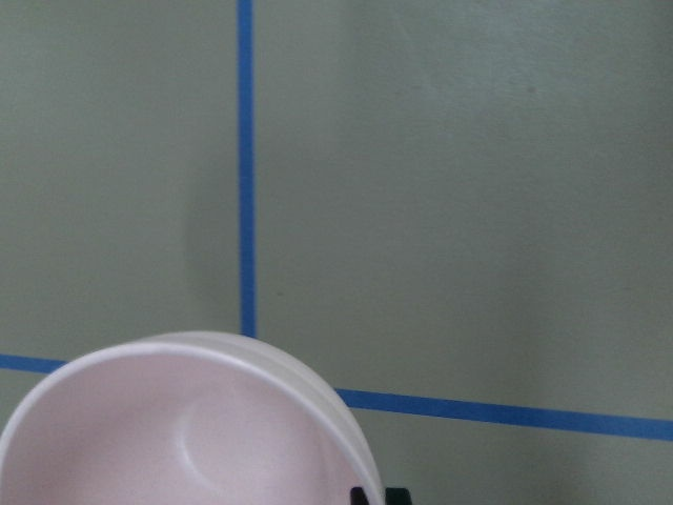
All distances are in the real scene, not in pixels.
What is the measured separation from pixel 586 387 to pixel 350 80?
0.20 m

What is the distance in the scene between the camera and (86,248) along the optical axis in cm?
32.0

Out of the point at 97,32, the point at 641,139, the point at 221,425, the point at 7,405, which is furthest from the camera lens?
the point at 7,405

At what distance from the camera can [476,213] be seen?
0.26 m

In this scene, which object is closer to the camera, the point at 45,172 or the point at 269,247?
the point at 269,247

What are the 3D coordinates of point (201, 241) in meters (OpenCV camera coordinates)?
(-0.083, -0.006, 0.298)

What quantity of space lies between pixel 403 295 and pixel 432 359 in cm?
3.8

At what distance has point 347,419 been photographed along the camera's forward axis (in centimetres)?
17.5

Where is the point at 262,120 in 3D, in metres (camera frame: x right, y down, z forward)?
(-0.044, -0.076, 0.285)

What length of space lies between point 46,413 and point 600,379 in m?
0.24

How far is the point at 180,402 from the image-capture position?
0.646ft

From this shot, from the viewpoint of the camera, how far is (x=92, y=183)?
12.49 inches

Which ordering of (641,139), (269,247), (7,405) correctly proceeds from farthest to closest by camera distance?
(7,405), (269,247), (641,139)

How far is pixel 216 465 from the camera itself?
200 mm

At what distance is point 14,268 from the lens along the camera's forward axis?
0.34 meters

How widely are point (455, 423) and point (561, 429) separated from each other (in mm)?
52

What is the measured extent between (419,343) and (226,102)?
180mm

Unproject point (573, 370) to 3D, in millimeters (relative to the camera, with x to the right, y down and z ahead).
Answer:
(120, 61, 245)

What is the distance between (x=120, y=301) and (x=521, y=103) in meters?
0.27

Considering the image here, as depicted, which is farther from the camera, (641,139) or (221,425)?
(641,139)

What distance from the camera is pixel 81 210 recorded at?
32.0cm

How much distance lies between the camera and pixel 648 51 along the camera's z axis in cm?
23.2

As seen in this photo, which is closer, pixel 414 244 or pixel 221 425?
pixel 221 425
